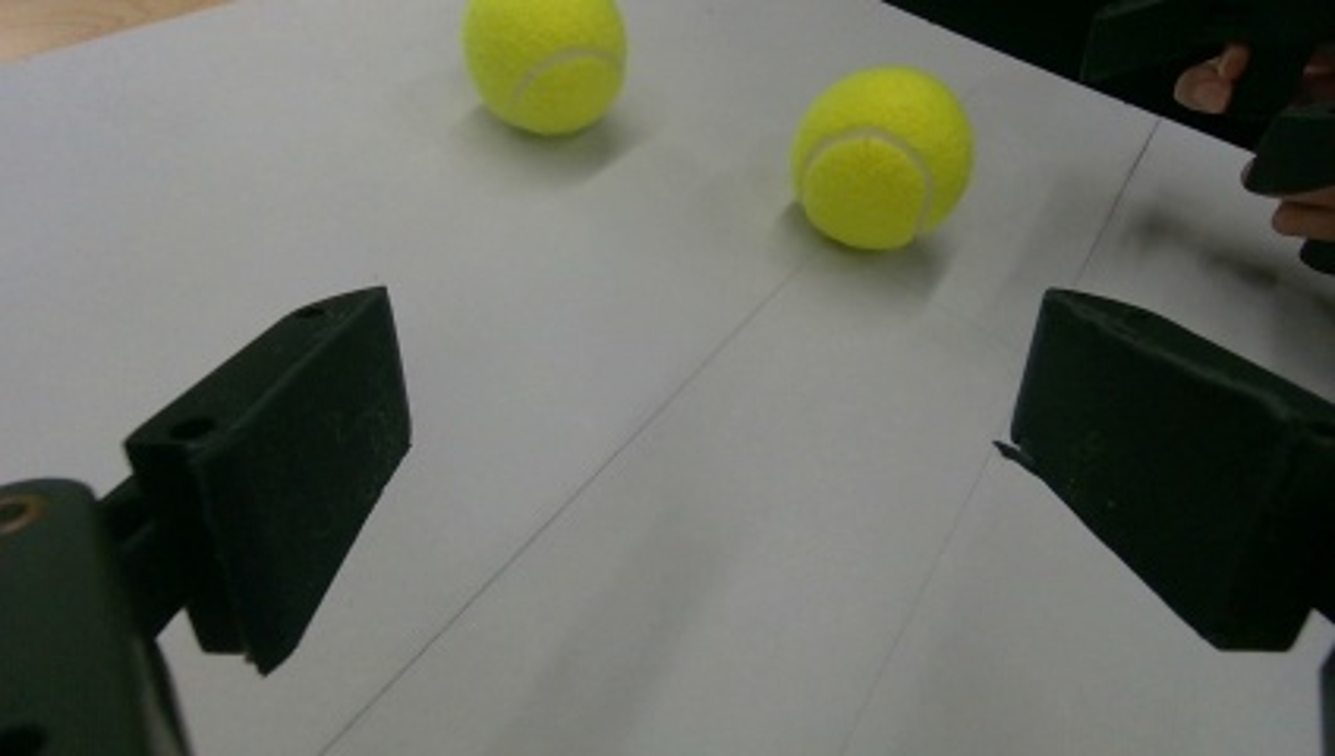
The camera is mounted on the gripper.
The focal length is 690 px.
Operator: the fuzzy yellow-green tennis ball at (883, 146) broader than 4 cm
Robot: yes
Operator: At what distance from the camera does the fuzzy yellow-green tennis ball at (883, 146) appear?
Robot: about 23.3 cm
